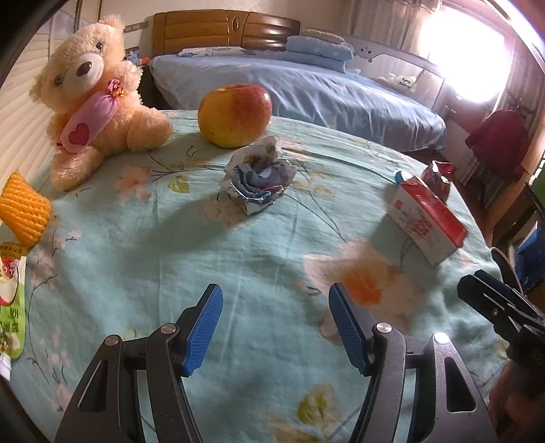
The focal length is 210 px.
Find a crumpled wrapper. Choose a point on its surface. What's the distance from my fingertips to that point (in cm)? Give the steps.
Where the fingertips would meet: pixel (276, 289), depth ≈ 13.1 cm
Crumpled wrapper: pixel (261, 176), depth ≈ 17.0 cm
Ahead = object depth − fingertip depth = 17.0 − 13.1 = 3.9 cm
Right of the fingertips ≈ -1.3 cm
Down from the fingertips ≈ -8.3 cm
Distance = √(ahead² + right² + down²) = √(3.9² + (-1.3)² + (-8.3)²) = 9.3 cm
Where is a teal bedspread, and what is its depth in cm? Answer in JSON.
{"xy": [153, 256], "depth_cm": 14.2}
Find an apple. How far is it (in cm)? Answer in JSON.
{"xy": [235, 114], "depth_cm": 20.5}
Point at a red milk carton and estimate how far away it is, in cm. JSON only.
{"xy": [426, 220], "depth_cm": 16.2}
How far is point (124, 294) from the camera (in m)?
0.12
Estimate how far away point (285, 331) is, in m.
0.12
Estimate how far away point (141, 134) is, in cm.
20.7
